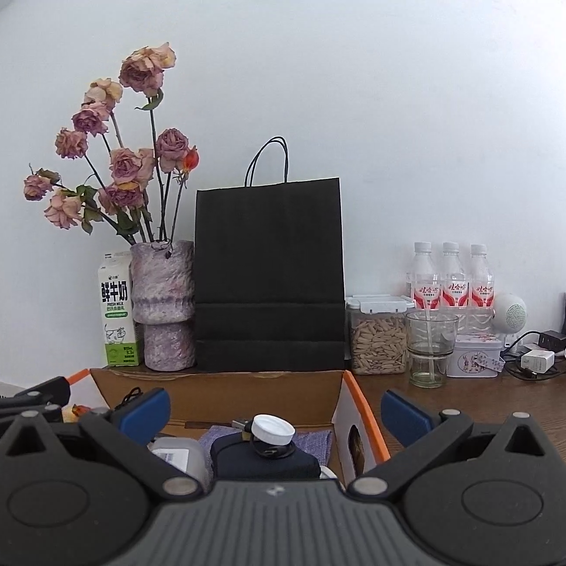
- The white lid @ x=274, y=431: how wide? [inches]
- 1.2 inches.
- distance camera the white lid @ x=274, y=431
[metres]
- 0.214 metres.
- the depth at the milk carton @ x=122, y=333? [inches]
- 24.0 inches.
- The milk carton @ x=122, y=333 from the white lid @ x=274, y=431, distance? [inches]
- 20.0 inches.
